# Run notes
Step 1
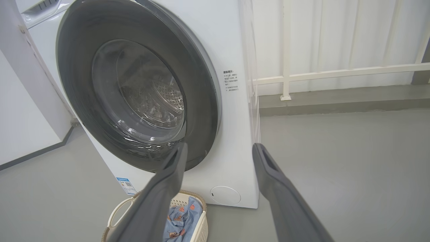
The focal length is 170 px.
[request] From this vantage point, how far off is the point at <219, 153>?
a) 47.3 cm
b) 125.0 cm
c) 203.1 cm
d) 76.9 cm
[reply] a
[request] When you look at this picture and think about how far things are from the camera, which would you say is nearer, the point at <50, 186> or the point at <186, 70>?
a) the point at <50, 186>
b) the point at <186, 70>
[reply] b
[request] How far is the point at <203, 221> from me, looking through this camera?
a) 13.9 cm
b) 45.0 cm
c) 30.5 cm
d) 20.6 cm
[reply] b
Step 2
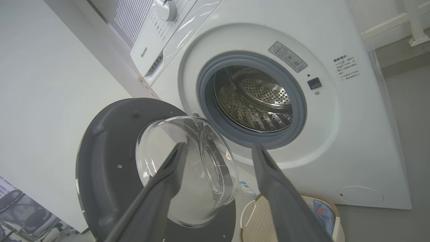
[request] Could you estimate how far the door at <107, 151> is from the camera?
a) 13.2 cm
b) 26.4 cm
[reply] b
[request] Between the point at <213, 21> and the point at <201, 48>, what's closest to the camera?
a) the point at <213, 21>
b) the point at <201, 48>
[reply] a
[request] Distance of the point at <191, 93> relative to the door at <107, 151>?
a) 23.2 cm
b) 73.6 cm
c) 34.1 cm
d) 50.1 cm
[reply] c
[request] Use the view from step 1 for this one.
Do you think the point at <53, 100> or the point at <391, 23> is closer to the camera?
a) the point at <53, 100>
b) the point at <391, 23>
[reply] b
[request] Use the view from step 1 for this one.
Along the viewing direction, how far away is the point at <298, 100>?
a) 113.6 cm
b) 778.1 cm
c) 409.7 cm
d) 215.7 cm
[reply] a
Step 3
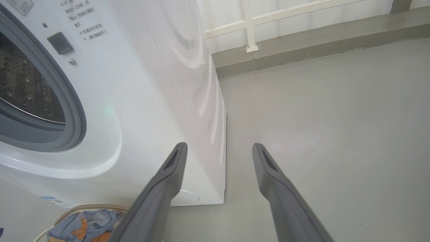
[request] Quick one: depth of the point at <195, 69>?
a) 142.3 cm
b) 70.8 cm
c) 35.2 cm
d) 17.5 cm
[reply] c
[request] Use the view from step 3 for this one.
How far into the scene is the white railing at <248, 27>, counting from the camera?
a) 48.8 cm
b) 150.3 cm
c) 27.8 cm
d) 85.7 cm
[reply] d
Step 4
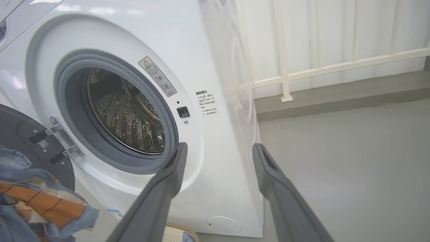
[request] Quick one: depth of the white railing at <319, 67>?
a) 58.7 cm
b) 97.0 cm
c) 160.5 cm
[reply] b
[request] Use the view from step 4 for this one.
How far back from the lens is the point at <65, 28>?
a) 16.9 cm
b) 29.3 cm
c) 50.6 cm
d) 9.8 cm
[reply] b
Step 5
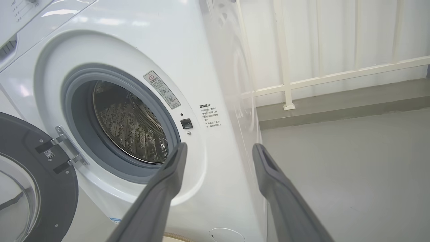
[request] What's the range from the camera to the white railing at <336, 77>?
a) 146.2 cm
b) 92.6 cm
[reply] b
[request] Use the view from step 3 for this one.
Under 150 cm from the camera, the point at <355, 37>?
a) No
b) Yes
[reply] b
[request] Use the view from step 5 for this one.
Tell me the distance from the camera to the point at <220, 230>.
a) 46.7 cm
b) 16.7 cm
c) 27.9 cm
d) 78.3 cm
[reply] a
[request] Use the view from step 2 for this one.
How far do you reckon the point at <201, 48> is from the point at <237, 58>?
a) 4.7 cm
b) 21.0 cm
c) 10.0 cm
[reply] c
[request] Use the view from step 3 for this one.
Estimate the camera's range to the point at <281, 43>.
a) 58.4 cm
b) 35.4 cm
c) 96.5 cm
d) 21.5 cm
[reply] c
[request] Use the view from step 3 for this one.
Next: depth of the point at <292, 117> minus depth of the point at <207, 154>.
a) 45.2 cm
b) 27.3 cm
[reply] b
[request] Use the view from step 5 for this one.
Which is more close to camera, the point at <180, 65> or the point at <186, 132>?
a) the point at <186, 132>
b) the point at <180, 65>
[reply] b
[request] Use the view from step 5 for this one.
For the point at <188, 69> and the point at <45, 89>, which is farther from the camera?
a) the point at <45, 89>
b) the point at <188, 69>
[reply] a
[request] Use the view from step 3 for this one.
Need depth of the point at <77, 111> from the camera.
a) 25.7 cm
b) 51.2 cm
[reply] a
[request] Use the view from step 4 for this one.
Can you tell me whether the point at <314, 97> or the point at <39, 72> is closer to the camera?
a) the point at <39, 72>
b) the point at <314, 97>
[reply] a
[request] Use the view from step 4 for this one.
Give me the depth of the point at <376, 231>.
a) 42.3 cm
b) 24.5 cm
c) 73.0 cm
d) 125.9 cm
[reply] a
